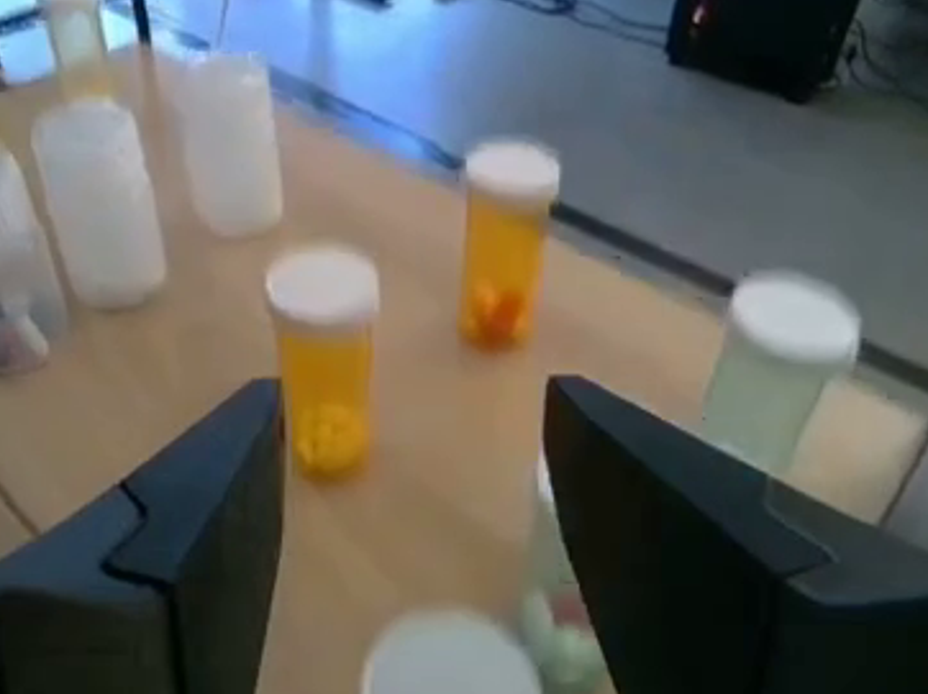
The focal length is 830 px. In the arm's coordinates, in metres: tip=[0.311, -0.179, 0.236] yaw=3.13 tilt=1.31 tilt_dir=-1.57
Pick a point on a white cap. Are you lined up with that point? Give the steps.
White cap: pixel (449, 674)
Spot straight below the gripper: below the image
Gap right in the image ≈ 0.003 m
Gap up in the image ≈ -0.015 m (as if seen from straight overhead; perspective puts the point's pixel above the landing spot)
Image right, in the arm's axes = (cos(yaw), sin(yaw)) = (cos(3.13), sin(3.13)) = (-1.000, 0.012)
Image up, in the arm's axes = (-sin(yaw), cos(yaw)) = (-0.012, -1.000)
Move = gap right × image right + gap up × image up = 0.003 × (-1.000, 0.012) + (-0.015) × (-0.012, -1.000) = (-0.003, 0.015) m
Target = tip + move = (0.311, -0.179) + (-0.003, 0.015) = (0.308, -0.164) m
Length of the move = √((-0.003)² + 0.015²) = 0.015 m
Lined up (within 0.02 m)? 0.015 < 0.02, so yes
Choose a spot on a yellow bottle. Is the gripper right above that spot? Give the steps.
Yellow bottle: pixel (513, 167)
Spot straight below the gripper: below the image
Gap right in the image ≈ 0.034 m
Gap up in the image ≈ 0.121 m
Image right, in the arm's axes = (cos(yaw), sin(yaw)) = (cos(3.13), sin(3.13)) = (-1.000, 0.012)
Image up, in the arm's axes = (-sin(yaw), cos(yaw)) = (-0.012, -1.000)
Move = gap right × image right + gap up × image up = 0.034 × (-1.000, 0.012) + 0.121 × (-0.012, -1.000) = (-0.035, -0.121) m
Target = tip + move = (0.311, -0.179) + (-0.035, -0.121) = (0.276, -0.300) m
Length of the move = √((-0.035)² + (-0.121)²) = 0.126 m
Lined up (within 0.02 m)? 0.126 ≥ 0.02, so no
